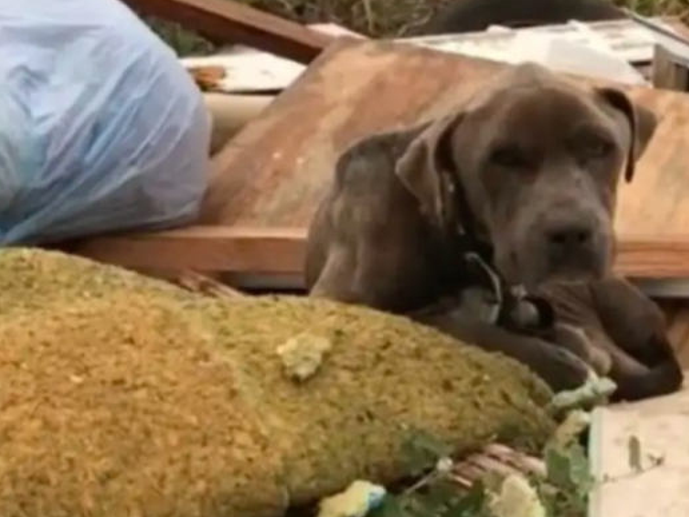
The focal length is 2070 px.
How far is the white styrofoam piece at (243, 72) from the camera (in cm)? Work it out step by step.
Edge pixels: (183, 65), (305, 65)
Physical size ~ 34.6 cm
Apparent size = 305 - 183 = 122 px
Distance = focal length * physical size / apparent size = 2070 * 34.6 / 122 = 587.1 cm
